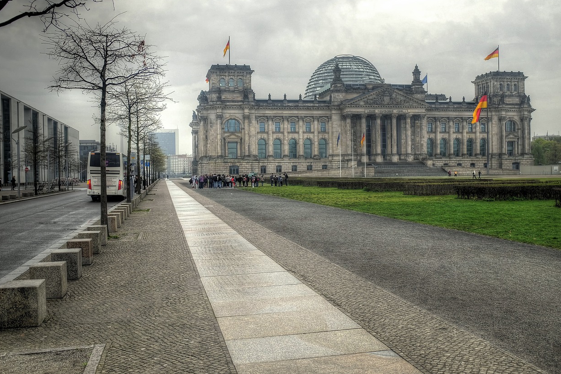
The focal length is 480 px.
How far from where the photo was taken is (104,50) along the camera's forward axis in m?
18.5

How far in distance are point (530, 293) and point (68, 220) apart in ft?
68.9

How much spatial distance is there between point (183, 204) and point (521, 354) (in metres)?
30.4

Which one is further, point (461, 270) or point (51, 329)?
point (461, 270)

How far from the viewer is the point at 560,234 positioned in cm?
1584

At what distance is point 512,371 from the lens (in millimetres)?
5417

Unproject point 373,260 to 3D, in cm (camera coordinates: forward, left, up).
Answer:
(1216, -234, -184)

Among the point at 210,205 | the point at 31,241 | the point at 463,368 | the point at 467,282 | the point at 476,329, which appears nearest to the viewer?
the point at 463,368

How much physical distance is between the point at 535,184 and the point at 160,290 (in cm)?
3201

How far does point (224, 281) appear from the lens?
9.98 metres

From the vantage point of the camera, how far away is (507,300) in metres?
8.29

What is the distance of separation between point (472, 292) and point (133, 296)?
6.24m

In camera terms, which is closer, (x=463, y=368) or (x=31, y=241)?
(x=463, y=368)

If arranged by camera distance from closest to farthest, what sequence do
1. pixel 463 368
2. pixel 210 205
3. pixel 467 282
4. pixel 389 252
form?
pixel 463 368
pixel 467 282
pixel 389 252
pixel 210 205

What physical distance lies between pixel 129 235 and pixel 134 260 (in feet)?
16.9

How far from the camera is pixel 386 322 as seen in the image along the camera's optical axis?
715cm

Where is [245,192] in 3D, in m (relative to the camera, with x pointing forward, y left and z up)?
(53.58, 3.88, -0.58)

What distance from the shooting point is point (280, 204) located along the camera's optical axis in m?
33.0

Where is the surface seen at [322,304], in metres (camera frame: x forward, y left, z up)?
(8.12, -0.70, -1.97)

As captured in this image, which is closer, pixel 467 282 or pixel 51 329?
pixel 51 329

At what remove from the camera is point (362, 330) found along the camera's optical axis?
6.80 meters

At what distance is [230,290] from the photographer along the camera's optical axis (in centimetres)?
920

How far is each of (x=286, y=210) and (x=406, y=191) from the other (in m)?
15.8
